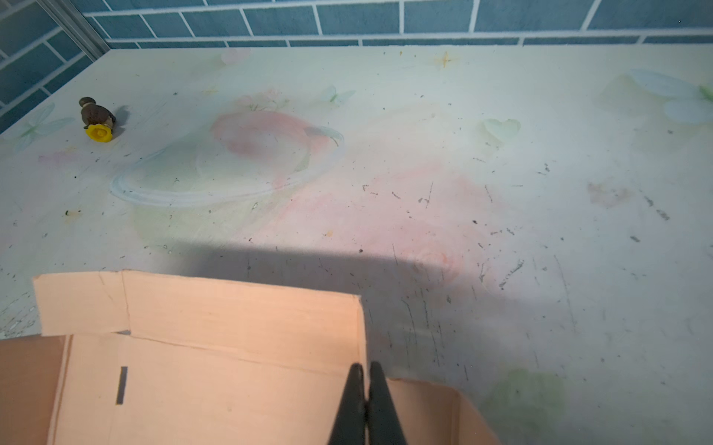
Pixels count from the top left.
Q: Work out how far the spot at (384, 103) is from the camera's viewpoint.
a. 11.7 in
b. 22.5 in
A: a
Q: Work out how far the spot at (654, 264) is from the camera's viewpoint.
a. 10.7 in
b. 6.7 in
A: b
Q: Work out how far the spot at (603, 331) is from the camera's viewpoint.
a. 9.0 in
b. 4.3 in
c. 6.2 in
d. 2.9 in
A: c
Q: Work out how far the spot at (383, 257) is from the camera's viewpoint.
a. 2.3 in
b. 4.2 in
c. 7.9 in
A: c
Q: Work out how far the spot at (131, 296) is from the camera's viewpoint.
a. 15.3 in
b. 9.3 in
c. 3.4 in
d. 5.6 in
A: d
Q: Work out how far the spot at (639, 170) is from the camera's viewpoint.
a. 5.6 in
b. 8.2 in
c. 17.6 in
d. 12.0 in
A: b
